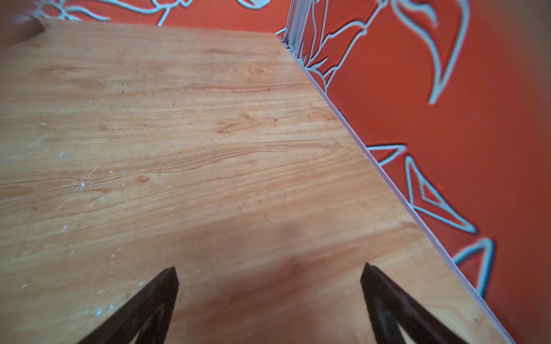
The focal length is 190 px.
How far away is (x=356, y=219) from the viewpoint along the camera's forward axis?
201 mm

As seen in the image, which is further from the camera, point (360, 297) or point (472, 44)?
point (472, 44)

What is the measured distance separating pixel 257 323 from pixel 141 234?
0.110m

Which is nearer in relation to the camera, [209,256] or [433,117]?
[209,256]

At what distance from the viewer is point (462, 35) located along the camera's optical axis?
205 mm

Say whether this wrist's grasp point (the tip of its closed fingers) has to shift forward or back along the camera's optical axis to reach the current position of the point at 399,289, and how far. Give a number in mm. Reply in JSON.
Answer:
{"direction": "back", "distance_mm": 21}

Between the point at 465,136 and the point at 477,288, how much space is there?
16.1cm

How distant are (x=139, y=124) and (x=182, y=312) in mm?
188

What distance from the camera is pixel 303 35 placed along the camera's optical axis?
46.3 centimetres

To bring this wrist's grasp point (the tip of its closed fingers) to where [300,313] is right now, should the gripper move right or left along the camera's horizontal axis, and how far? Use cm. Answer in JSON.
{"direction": "right", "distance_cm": 2.2}

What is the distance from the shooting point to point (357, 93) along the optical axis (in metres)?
0.334

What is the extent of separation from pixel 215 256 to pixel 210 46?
1.164 feet

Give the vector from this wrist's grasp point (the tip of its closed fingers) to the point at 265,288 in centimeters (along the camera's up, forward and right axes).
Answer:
(-3.6, 5.3, -0.4)

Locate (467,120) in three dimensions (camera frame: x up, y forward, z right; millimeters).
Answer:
(47, 207, 213)

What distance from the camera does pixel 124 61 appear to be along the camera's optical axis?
0.288 m

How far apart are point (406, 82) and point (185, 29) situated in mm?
405

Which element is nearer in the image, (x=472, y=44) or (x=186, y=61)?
(x=472, y=44)

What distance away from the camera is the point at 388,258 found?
7.17 inches

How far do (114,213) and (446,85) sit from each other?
1.182 feet

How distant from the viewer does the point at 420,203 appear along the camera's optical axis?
26.4 cm

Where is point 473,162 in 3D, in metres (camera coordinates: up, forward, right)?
(0.005, 0.207, 0.218)

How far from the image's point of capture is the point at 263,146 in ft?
0.779

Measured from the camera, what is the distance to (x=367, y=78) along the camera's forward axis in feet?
1.034

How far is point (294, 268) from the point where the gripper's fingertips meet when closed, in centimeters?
7.4

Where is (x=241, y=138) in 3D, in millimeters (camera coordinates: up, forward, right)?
(33, 238, -35)

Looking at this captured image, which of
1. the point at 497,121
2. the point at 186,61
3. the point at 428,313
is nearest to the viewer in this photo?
the point at 428,313

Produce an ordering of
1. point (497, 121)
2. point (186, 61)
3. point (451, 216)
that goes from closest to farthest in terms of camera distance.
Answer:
point (497, 121) < point (451, 216) < point (186, 61)
